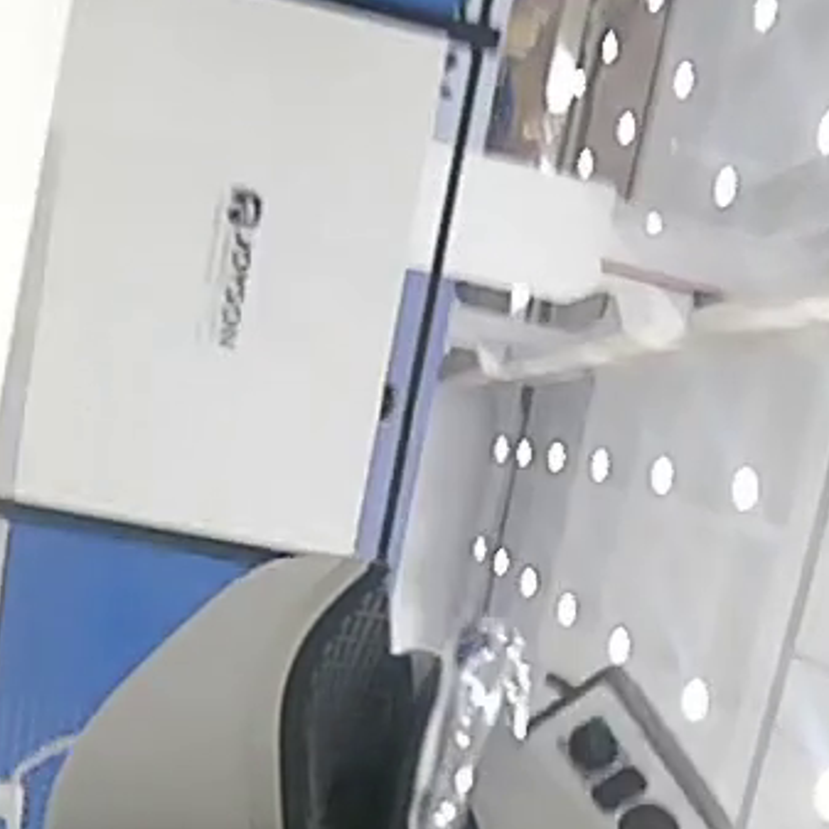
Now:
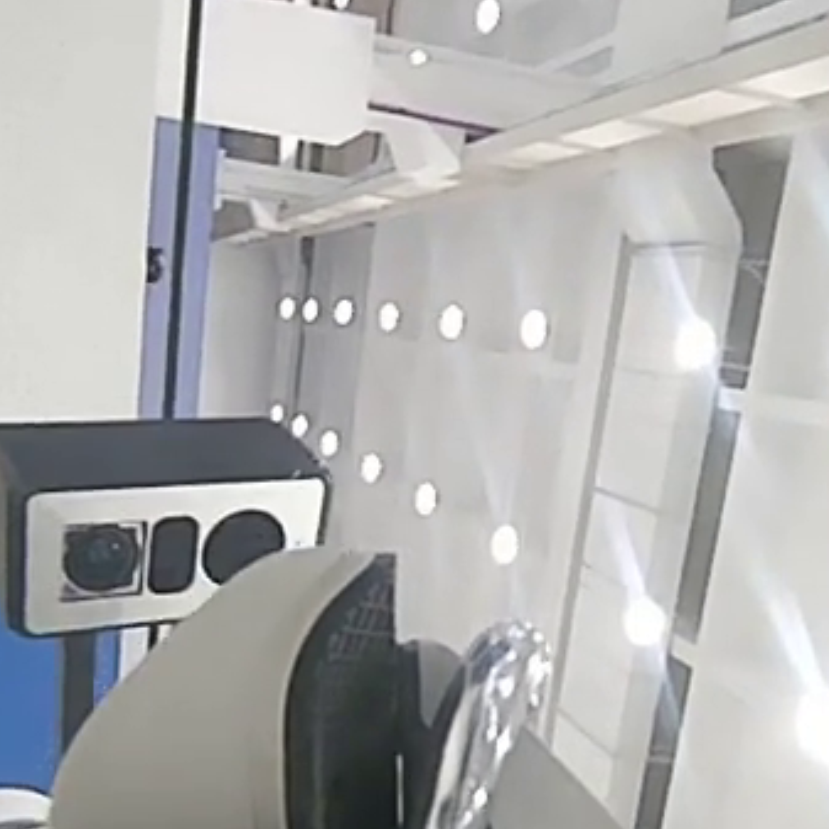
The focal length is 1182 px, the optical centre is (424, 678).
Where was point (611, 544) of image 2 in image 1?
[804, 712]
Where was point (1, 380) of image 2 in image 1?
[233, 497]
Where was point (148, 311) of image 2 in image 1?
[377, 445]
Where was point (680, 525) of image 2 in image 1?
out of view
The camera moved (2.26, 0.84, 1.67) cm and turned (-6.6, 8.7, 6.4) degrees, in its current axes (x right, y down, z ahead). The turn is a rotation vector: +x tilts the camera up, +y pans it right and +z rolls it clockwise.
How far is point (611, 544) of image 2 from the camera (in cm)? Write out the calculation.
In image 1: (804, 712)
Lens distortion: small
Corrected for the turn = (804, 712) rotated by (6.6, -8.7, -6.4) degrees = (609, 545)
Disparity in x = 609 − 611 = -2 px, too small to triangulate
Depth ≈ 891.7 cm
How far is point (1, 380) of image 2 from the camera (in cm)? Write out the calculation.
In image 1: (233, 497)
Lens distortion: small
Corrected for the turn = (233, 497) rotated by (6.6, -8.7, -6.4) degrees = (7, 379)
Disparity in x = 7 − 1 = 6 px, too small to triangulate
Depth ≈ 316.6 cm
